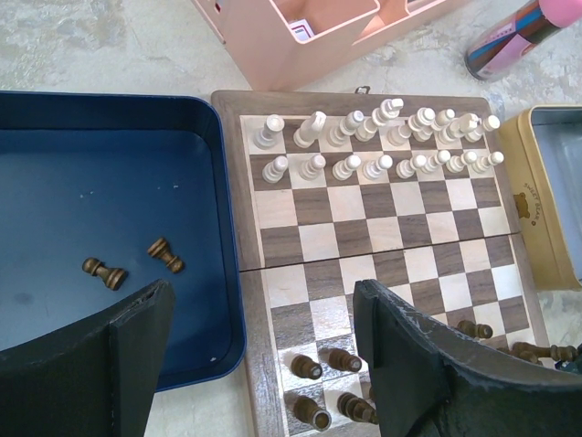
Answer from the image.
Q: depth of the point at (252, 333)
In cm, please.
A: approximately 27.6 cm
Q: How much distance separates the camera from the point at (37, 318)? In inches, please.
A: approximately 10.0 in
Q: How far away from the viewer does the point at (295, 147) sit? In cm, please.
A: approximately 31.9 cm
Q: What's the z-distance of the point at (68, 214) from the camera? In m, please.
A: approximately 0.274 m
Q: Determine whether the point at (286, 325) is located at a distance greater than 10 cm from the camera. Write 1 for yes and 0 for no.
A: 1
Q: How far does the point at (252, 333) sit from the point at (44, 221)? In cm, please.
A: approximately 16.3 cm
